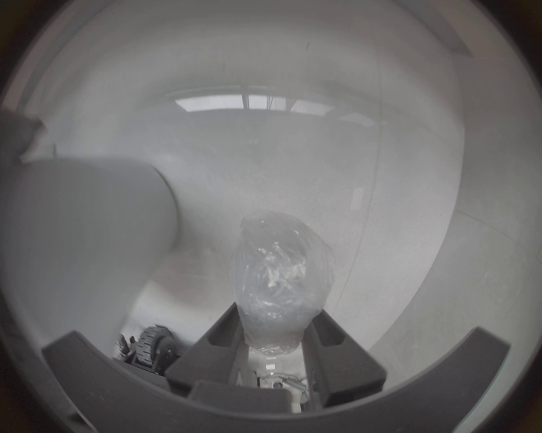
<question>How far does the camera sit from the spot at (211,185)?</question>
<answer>Roughly 20.7 cm from the viewpoint.</answer>
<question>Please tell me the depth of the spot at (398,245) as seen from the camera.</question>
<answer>It's roughly 30.4 cm from the lens.</answer>
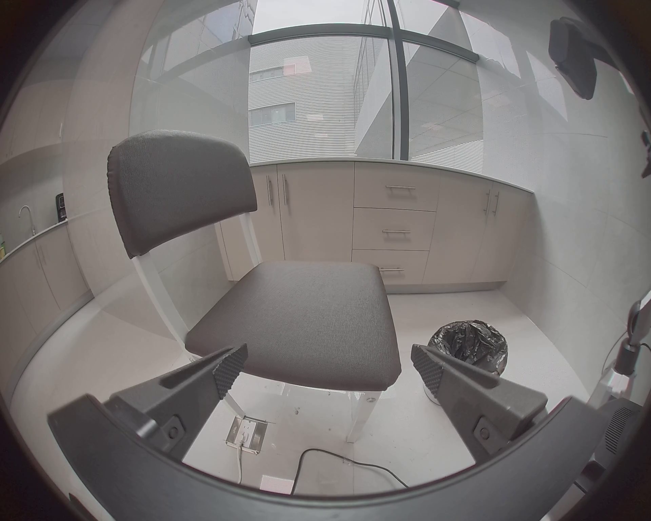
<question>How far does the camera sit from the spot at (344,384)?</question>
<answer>Roughly 21.1 cm from the viewpoint.</answer>
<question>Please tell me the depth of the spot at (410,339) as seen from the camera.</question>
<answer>It's roughly 77.7 cm from the lens.</answer>
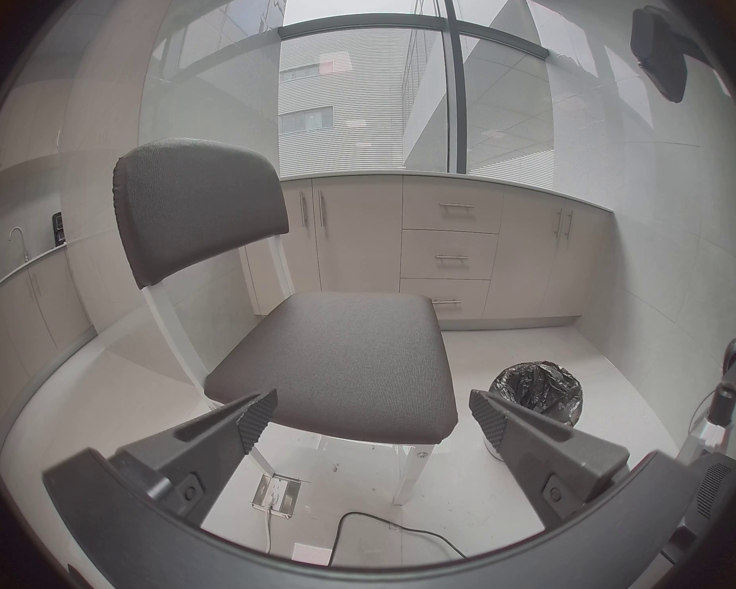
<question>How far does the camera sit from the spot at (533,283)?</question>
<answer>Roughly 90.0 cm from the viewpoint.</answer>
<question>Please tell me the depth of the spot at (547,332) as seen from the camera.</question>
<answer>It's roughly 103.4 cm from the lens.</answer>
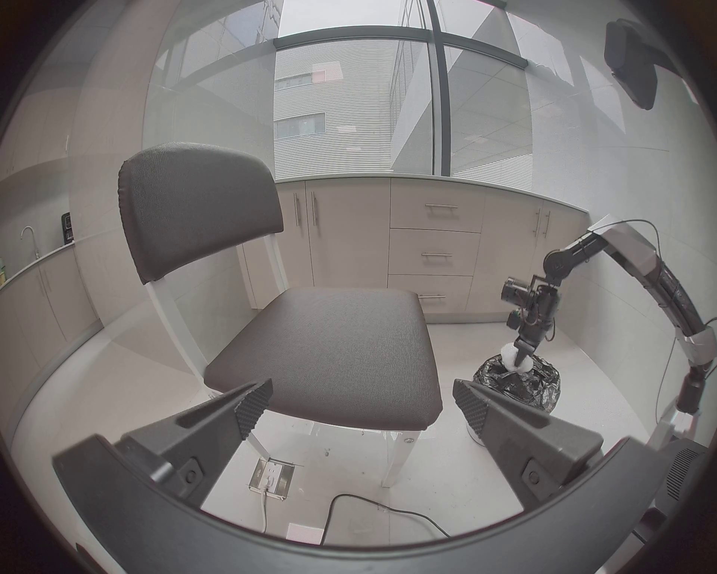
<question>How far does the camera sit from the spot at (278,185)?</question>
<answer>Roughly 77.5 cm from the viewpoint.</answer>
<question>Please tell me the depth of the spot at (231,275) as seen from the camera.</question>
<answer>It's roughly 87.5 cm from the lens.</answer>
